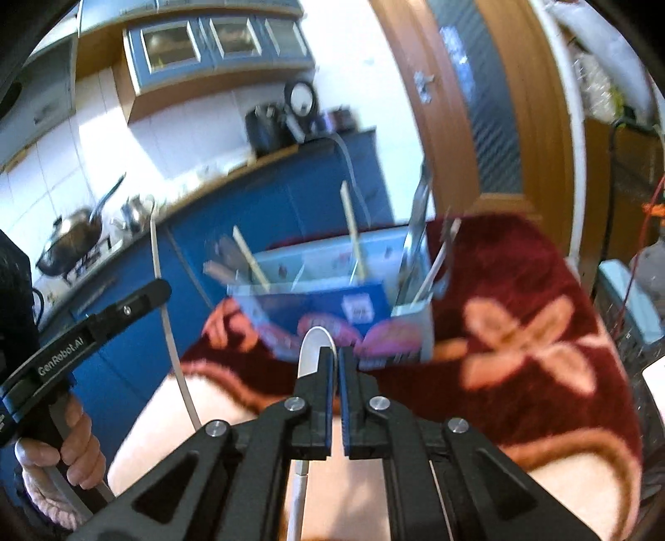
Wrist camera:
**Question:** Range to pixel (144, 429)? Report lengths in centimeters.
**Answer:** Pixel (144, 429) sits about 24.3 centimeters away.

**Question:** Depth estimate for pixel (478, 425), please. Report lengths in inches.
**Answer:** Depth: 6.1 inches.

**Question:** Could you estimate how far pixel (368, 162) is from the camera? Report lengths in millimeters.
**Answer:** Its depth is about 1309 millimeters.

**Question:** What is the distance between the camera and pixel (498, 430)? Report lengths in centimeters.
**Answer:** 14.3 centimeters.

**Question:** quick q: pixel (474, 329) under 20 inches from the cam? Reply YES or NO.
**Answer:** YES

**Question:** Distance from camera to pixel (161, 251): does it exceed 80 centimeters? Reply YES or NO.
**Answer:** NO

